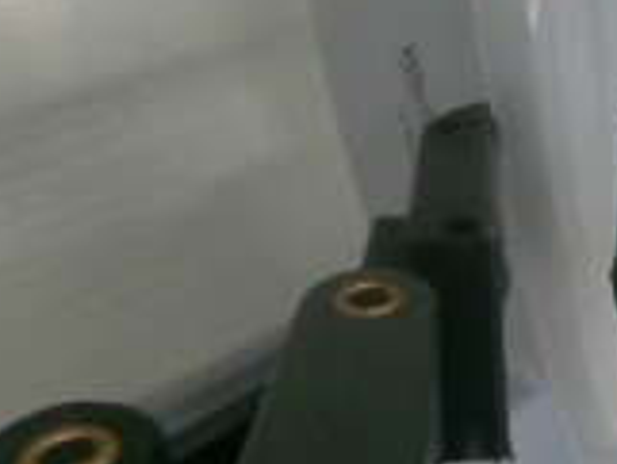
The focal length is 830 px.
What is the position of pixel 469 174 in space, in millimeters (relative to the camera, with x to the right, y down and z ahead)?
(18, -6, 92)

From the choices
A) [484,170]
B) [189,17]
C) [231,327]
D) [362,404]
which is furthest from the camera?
[189,17]

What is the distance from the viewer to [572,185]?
11.1 centimetres

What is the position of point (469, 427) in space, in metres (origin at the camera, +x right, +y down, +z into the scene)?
(0.016, 0.020, 0.082)

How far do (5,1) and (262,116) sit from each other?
0.197ft

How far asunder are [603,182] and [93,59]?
0.119 m

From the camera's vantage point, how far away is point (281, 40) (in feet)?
0.665

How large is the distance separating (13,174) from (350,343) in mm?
120

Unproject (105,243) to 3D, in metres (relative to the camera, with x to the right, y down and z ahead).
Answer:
(-0.036, 0.002, 0.167)

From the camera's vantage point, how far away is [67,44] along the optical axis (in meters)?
0.193

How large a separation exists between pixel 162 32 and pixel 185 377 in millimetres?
83

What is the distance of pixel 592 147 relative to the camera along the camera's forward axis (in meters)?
0.114

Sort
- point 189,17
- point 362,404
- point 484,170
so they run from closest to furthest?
point 362,404 → point 484,170 → point 189,17

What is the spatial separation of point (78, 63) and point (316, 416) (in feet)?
0.475

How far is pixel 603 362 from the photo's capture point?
0.121 metres

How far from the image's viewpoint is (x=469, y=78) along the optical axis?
12.5 centimetres

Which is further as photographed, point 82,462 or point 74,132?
point 74,132

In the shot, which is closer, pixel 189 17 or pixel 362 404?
pixel 362 404

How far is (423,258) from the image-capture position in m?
0.081

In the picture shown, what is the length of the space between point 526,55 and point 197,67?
0.104 meters

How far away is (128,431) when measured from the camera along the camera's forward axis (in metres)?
0.066

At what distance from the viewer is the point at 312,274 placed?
0.555 feet

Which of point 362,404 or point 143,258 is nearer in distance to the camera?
point 362,404
